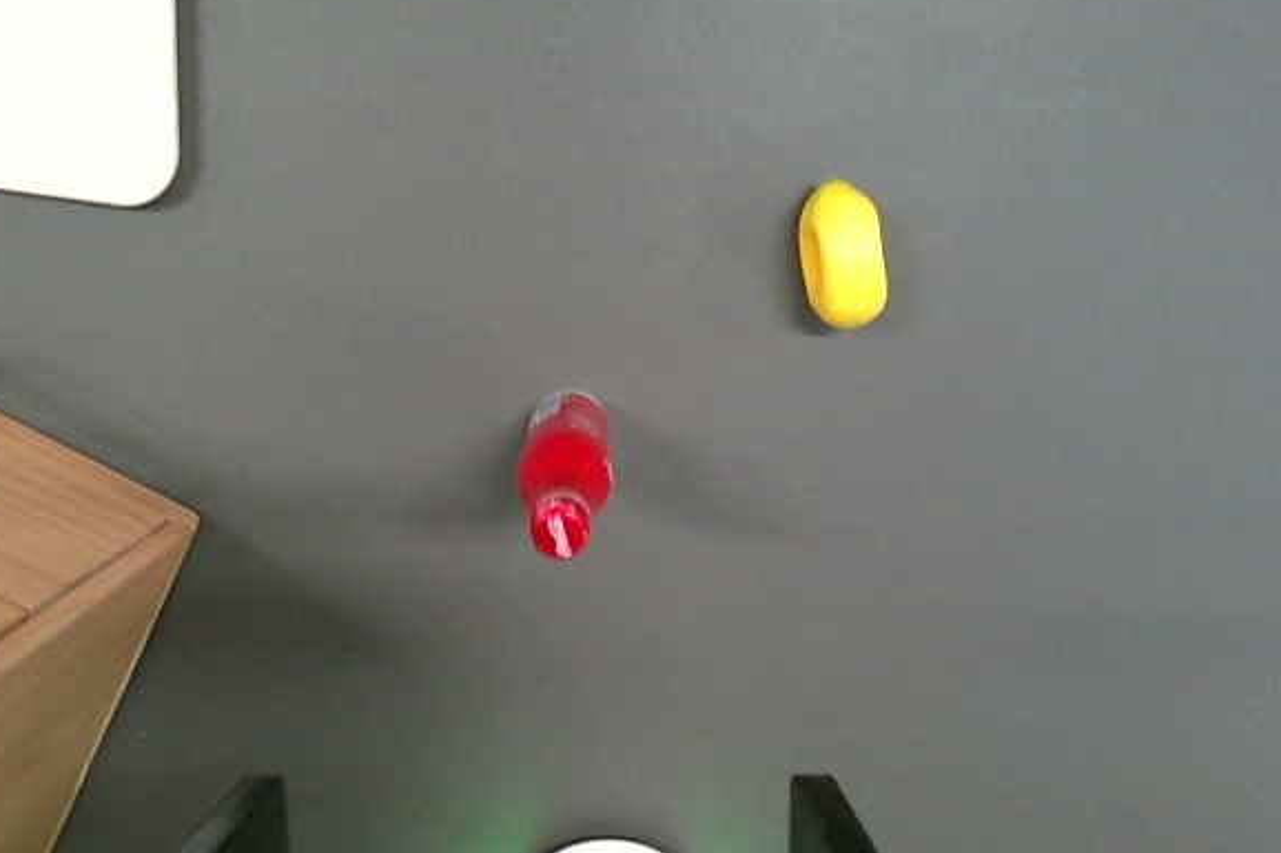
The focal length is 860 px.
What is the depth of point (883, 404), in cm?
56.4
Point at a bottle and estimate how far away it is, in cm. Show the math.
Pixel: (564, 470)
Edge pixels: (519, 476), (610, 476)
Span in pixels = 610 - 519 = 91 px
True span ≈ 4.8 cm
Distance = focal length * true span / span in pixels = 860 * 4.8 / 91 = 45.4 cm
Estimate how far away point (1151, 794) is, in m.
0.668
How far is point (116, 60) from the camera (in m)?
0.490
